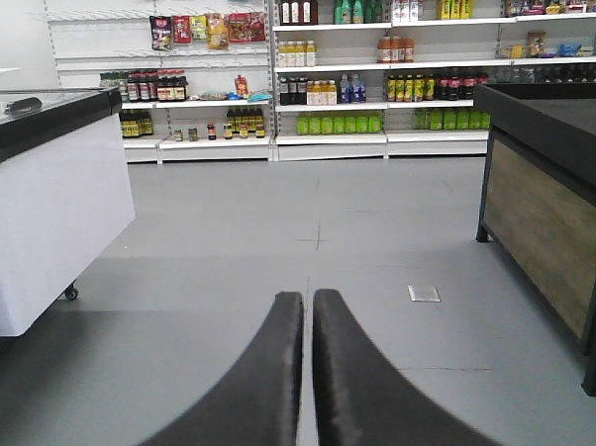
The camera's distance to the wood-look side panel at pixel (548, 215) comes out to 5.3 ft.
Along the camera's viewing axis, the spot at (238, 35) is 12.9 ft out.
In camera coordinates, the spot at (342, 20) has a depth of 12.0 ft.
The spot at (228, 213) lies at a distance from the wood-look side panel at pixel (548, 215) of about 5.8 ft.
The distance of the spot at (221, 194) from the spot at (513, 443) is about 7.6 ft.
distance from the spot at (437, 6) to the spot at (342, 20) is roughly 2.5 ft
